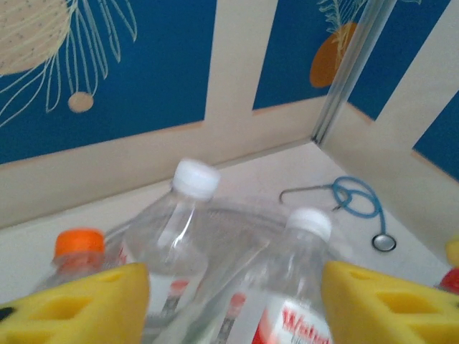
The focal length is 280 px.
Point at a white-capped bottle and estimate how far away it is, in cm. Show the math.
Position in the image: (158, 239)
Opposite edges: (122, 241), (203, 253)
Span in the image = √((203 - 122)² + (253 - 241)²) = 82 px
True span ≈ 6.0 cm
Depth = focal length × true span / span in the image = 280 × 6.0 / 82 = 20.5 cm
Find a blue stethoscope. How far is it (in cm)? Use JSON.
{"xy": [384, 243], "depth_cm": 59.3}
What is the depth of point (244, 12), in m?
0.48
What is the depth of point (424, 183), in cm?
64.8
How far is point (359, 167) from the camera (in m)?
0.78
